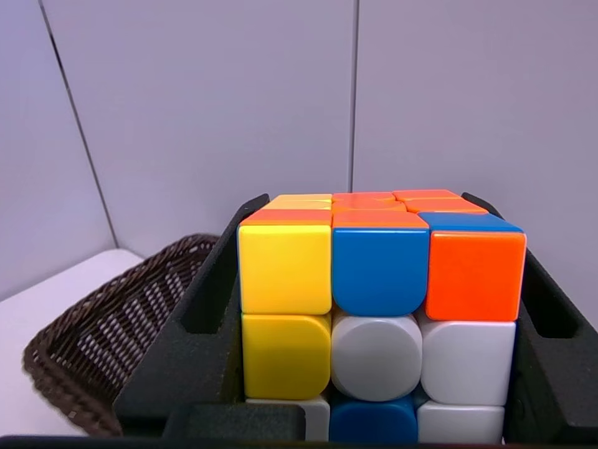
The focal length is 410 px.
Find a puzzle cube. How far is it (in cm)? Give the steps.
Position in the image: (477, 250)
Endpoints: (429, 266), (522, 266)
Size in the image = 522 - 429 = 93 px
Physical size ≈ 1.9 cm
Depth = focal length * physical size / size in the image = 410 * 1.9 / 93 = 8.4 cm
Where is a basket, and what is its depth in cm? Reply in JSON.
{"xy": [84, 353], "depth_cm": 32.7}
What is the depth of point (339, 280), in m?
0.083
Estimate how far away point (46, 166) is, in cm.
46.5
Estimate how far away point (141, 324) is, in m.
0.380
